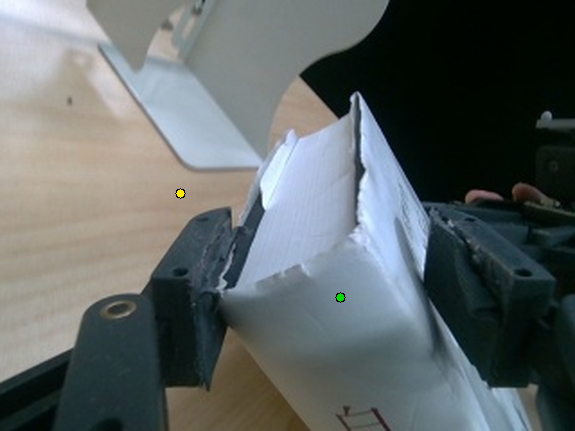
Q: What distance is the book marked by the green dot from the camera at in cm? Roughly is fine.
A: 8 cm.
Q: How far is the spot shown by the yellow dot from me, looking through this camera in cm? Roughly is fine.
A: 23 cm.
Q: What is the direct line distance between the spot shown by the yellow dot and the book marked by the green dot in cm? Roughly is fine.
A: 18 cm.
